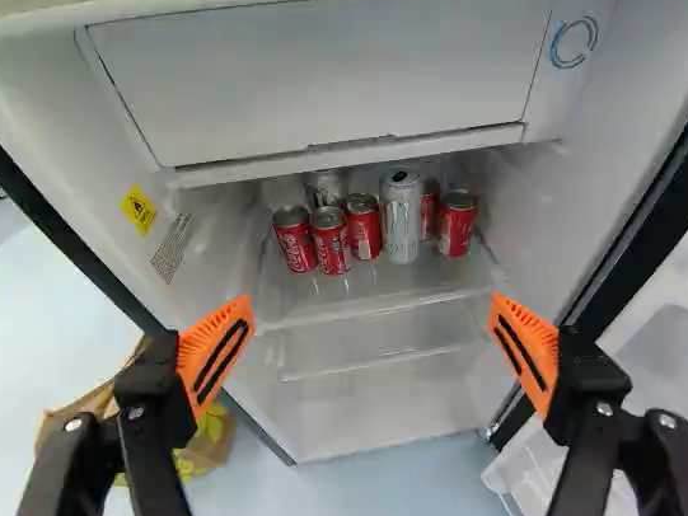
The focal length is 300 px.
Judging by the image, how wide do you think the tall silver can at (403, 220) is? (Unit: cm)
About 5.5 cm across.

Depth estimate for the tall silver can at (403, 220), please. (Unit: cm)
I'd say 43.7 cm.

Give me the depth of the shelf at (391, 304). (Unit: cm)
It's 46.0 cm away.

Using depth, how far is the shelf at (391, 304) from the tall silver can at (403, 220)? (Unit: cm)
Approximately 12.9 cm.

